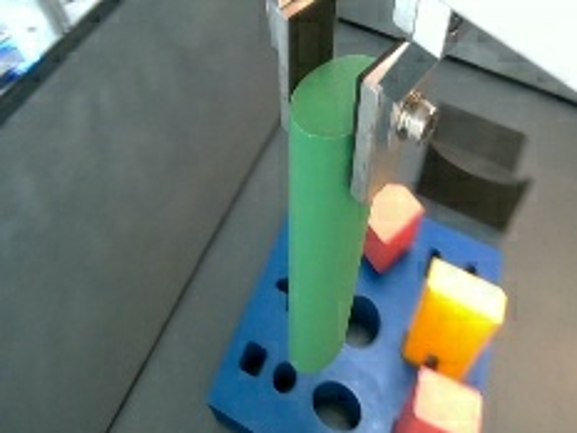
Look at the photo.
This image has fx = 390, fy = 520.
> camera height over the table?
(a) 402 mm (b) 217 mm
a
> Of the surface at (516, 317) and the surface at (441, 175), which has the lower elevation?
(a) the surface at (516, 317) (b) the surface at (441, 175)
a
